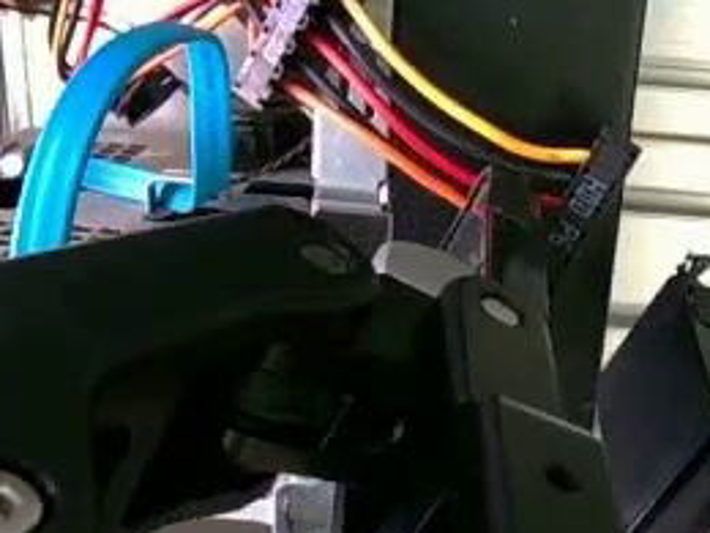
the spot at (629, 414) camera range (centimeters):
14.8
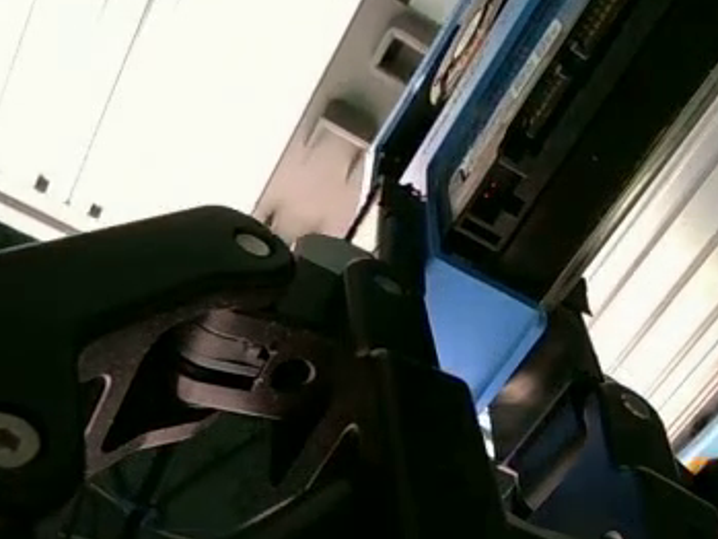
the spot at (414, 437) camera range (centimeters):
8.4
